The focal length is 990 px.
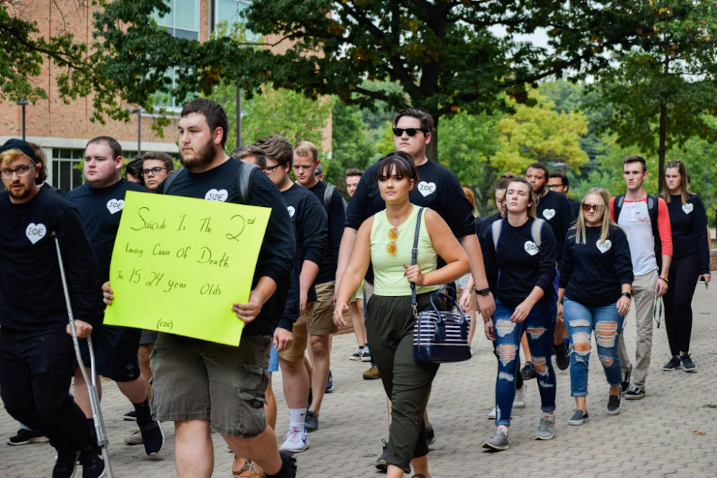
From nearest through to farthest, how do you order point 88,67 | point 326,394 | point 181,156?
point 181,156
point 326,394
point 88,67

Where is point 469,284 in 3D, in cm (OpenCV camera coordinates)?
(72, 30, 643)

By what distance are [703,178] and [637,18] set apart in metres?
37.5

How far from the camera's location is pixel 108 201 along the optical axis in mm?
6598

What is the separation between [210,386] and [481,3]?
18.9 m

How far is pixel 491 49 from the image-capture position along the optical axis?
70.4 ft

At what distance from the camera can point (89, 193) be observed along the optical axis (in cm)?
670

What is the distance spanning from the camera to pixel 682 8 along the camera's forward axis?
2105cm

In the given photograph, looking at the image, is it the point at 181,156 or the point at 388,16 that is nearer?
the point at 181,156

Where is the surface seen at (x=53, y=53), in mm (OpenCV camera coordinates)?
(-5926, -3599, 19203)

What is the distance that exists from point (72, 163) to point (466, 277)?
38.6 metres

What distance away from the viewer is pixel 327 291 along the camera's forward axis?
7.82 metres

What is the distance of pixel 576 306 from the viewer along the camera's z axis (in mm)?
8039

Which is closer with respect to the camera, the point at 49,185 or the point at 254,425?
the point at 254,425

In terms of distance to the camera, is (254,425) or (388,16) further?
(388,16)

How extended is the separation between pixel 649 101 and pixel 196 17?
30474 millimetres

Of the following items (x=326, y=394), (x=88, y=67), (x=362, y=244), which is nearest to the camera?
(x=362, y=244)

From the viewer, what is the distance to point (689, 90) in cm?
2484

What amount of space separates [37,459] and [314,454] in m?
1.88

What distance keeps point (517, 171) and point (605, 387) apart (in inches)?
2066

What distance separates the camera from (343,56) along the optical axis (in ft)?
68.2

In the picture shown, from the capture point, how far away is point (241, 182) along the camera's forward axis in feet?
14.6

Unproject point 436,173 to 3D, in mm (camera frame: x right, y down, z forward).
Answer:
(490, -412, 6215)
